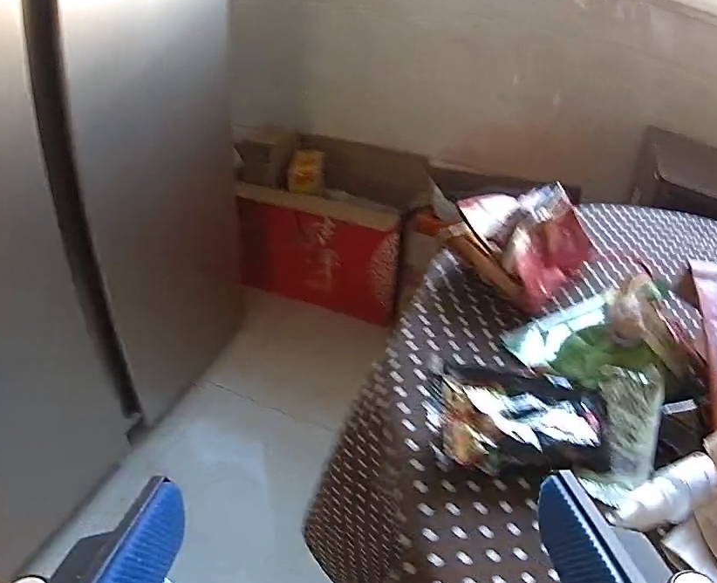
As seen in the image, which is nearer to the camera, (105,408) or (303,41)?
(105,408)

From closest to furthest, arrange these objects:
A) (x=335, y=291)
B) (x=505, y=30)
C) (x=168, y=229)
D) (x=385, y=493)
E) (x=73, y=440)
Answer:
(x=385, y=493) → (x=73, y=440) → (x=168, y=229) → (x=505, y=30) → (x=335, y=291)

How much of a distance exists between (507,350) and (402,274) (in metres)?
1.023

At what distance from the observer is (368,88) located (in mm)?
1339

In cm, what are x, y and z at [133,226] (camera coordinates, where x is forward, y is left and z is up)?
(88.8, 39.3, 12.0)

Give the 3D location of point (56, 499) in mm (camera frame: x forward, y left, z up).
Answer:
(819, 555, -366)

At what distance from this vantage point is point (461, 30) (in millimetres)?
1166

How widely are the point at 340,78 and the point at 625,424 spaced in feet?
4.253

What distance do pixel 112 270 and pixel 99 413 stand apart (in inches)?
10.60

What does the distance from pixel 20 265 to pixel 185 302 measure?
456mm

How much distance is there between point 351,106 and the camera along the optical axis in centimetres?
138.5

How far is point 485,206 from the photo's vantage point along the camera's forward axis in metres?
0.355

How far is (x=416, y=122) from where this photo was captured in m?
1.338

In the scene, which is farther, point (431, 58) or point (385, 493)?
point (431, 58)

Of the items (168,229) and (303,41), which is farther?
(303,41)

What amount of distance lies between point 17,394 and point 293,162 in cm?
88.7

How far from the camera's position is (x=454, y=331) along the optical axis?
0.306m

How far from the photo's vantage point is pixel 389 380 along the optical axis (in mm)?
272

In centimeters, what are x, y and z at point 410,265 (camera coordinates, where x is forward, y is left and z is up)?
(119.8, -11.5, 5.8)

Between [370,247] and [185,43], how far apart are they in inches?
25.83

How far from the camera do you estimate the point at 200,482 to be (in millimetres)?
990

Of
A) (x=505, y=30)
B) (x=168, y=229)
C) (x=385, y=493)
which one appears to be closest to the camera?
(x=385, y=493)

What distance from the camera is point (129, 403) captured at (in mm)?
994
